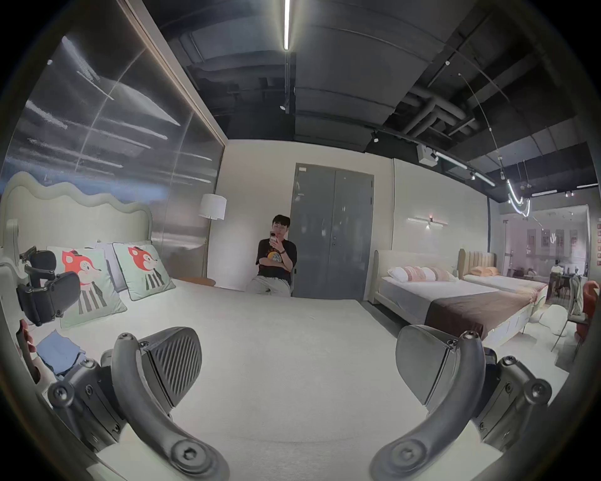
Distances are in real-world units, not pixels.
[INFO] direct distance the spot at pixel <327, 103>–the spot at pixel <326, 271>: 8.4 feet.
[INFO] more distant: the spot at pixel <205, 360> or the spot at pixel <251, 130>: The spot at pixel <251, 130>.
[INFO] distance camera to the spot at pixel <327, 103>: 6.2 feet.
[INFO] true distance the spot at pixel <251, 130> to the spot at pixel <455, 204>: 15.4 feet.
